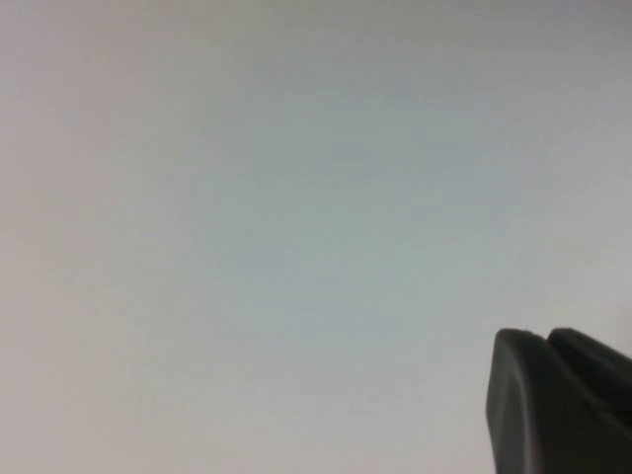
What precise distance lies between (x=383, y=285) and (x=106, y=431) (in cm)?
31.1

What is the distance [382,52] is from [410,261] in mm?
205

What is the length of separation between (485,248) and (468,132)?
0.371 ft

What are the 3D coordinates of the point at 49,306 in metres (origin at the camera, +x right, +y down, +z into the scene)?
(-0.260, 0.061, 0.596)

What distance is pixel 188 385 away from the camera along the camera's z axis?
23.39 inches

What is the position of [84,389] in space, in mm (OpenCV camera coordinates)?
(-226, 143, 597)

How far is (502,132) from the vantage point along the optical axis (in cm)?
57.7

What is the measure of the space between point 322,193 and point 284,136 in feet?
0.218

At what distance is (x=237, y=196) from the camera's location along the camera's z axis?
58.7 centimetres

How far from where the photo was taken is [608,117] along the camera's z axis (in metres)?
0.572

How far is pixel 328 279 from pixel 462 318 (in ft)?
0.443

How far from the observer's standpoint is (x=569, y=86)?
0.573 meters

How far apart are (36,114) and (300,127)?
0.855 ft

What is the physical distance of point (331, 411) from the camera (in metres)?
0.589

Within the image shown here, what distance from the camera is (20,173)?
0.593 meters

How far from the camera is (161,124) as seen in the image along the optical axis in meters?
0.588

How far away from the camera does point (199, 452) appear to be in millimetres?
596

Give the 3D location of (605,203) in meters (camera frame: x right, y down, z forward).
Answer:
(0.280, -0.040, 0.574)
